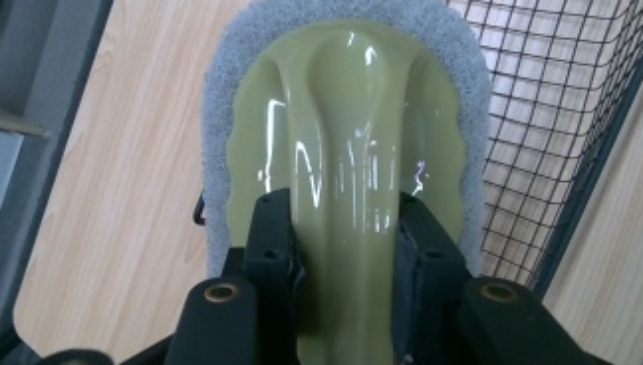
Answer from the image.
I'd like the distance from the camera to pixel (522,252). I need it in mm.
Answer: 253 mm
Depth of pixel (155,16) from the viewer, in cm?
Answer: 38.0 cm
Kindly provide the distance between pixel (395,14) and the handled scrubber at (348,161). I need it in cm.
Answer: 4.0 cm
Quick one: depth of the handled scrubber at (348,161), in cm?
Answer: 8.5 cm
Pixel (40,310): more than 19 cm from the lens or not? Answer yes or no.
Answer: Yes
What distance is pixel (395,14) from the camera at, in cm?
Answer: 10.2 cm
